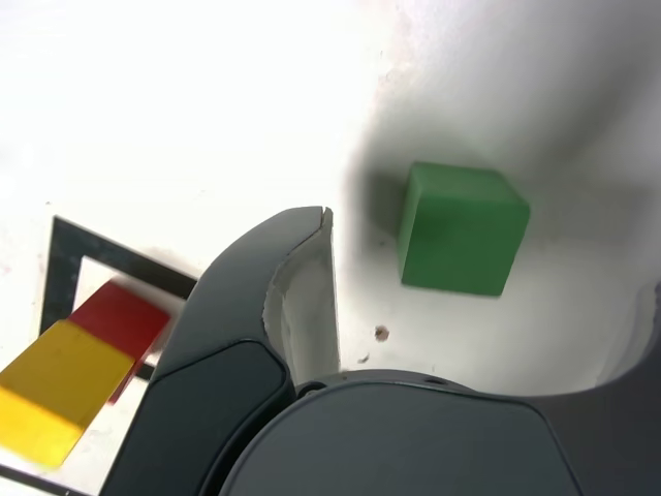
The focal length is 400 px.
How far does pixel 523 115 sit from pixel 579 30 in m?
0.033

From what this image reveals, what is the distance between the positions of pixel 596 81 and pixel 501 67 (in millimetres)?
37

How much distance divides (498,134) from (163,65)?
0.143 meters

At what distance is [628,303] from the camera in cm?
19.7

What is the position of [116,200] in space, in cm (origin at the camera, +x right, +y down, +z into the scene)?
(-10.6, -2.4, 20.2)

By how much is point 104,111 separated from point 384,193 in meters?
0.132

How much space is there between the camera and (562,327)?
0.683ft

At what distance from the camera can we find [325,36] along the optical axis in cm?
15.6

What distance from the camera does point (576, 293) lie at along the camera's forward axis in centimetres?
19.8

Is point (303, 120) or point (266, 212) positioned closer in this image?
point (303, 120)

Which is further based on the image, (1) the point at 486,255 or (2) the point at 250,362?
(1) the point at 486,255

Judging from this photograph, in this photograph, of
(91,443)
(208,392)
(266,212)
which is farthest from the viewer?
(91,443)

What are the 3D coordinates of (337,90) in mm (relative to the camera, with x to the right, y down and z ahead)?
(4, -65, 165)

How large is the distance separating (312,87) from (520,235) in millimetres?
100

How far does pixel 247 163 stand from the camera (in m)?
0.185

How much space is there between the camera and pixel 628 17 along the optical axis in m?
0.143

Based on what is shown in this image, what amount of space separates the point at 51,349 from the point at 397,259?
0.542 ft

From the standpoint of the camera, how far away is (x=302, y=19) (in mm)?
154

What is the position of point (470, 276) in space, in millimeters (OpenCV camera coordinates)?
(55, 11, 156)

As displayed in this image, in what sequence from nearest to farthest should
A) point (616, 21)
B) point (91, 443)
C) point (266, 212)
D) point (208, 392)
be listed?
point (208, 392), point (616, 21), point (266, 212), point (91, 443)

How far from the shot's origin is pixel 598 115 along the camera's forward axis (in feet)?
0.521

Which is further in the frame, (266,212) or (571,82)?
(266,212)

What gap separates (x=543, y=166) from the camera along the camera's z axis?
0.171 m
